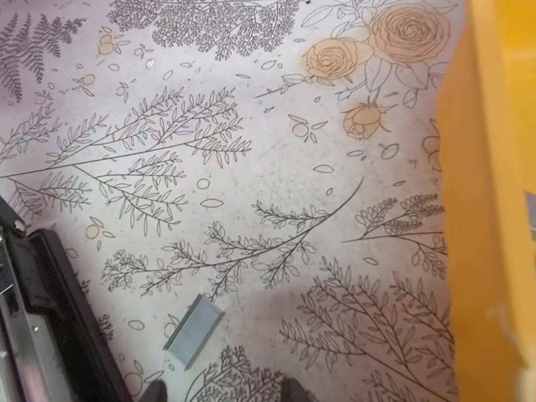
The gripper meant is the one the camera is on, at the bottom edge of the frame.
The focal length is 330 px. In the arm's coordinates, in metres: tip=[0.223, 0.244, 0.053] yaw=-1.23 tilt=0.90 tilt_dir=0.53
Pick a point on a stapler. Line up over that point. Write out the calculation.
Stapler: pixel (42, 332)
Spot straight below the gripper: (245, 389)
Offset right in the image ≈ -0.077 m
Offset up in the image ≈ 0.020 m
Image right, in the arm's axes = (cos(yaw), sin(yaw)) = (cos(-1.23), sin(-1.23)) = (0.334, -0.942)
Image up, in the arm's axes = (-sin(yaw), cos(yaw)) = (0.942, 0.334)
Move = offset right · image right + offset up · image up = -0.077 · (0.334, -0.942) + 0.020 · (0.942, 0.334) = (-0.007, 0.079) m
New position = tip + move = (0.223, 0.244) + (-0.007, 0.079) = (0.216, 0.323) m
Length of the move = √((-0.007)² + 0.079²) = 0.079 m
Lined up before the move (within 0.02 m)? 0.079 ≥ 0.02, so no
